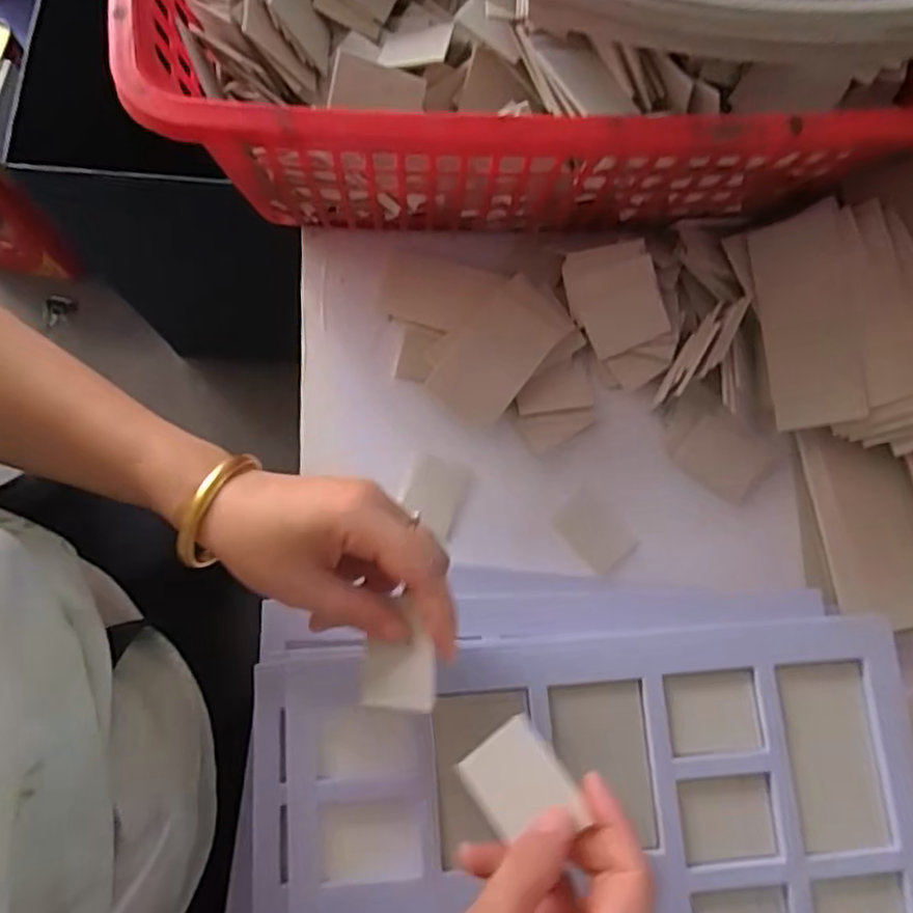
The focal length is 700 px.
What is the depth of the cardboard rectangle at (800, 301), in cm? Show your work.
Edges: (792, 217), (823, 426)
Physical span ~ 14.0 cm
Span in pixels = sqrt((823 - 792)**2 + (426 - 217)**2) = 211 px
Distance = focal length * physical span / span in pixels = 700 * 14.0 / 211 = 46.4 cm
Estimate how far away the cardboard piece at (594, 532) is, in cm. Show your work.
Edges: (565, 501), (624, 561)
Physical span ~ 5.6 cm
Span in pixels = sqrt((624 - 565)**2 + (561 - 501)**2) = 84 px
Distance = focal length * physical span / span in pixels = 700 * 5.6 / 84 = 46.7 cm
